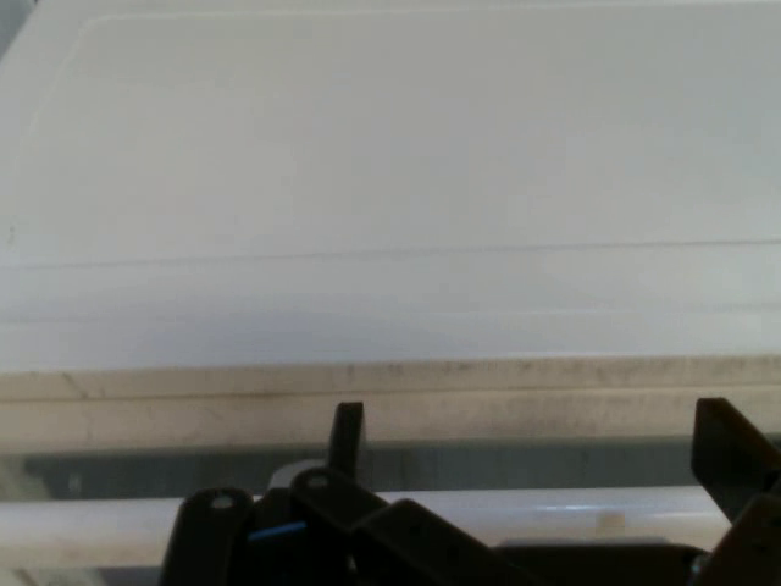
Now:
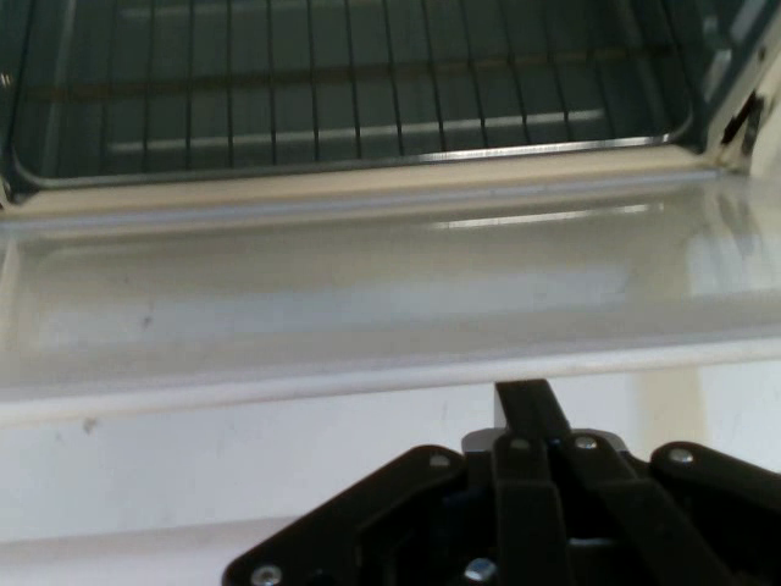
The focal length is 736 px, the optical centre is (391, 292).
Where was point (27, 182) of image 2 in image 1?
out of view
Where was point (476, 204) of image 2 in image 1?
out of view
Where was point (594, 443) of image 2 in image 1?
on the gripper
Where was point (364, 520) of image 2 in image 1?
on the gripper
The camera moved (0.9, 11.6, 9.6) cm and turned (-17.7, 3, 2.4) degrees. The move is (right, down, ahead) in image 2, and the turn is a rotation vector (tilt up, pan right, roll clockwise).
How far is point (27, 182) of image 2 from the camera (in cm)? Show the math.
In image 1: out of view, so can't triangulate
Depth by eye ≈ 38.2 cm
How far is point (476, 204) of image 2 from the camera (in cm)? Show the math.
In image 1: out of view, so can't triangulate
Depth by eye ≈ 39.2 cm
